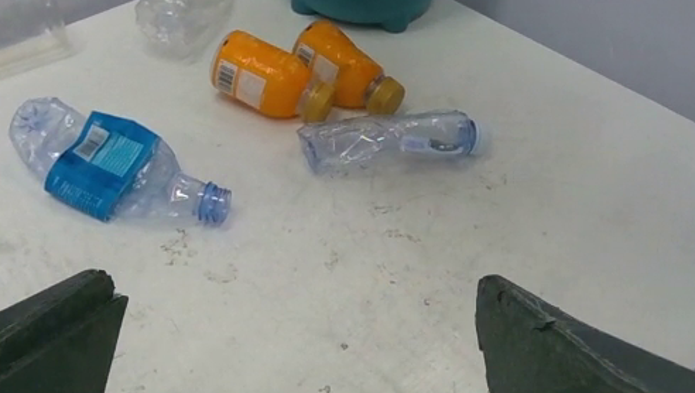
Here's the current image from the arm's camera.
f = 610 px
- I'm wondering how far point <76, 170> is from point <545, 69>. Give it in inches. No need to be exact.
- about 21 inches
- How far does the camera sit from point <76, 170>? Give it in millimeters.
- about 503 millimeters
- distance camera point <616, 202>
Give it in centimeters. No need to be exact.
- about 58 centimeters
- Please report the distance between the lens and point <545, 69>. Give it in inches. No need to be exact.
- about 28 inches
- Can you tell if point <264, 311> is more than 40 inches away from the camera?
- no
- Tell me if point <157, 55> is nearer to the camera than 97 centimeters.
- yes
